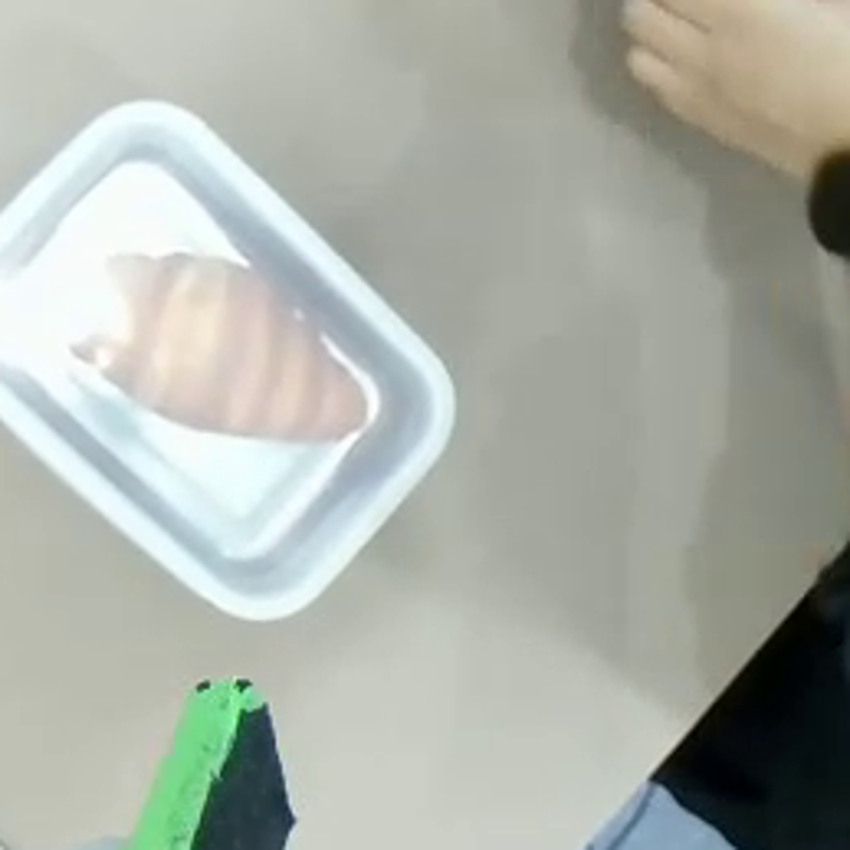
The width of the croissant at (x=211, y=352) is 2.6 inches.
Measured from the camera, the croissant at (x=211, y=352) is 17.8 inches away.
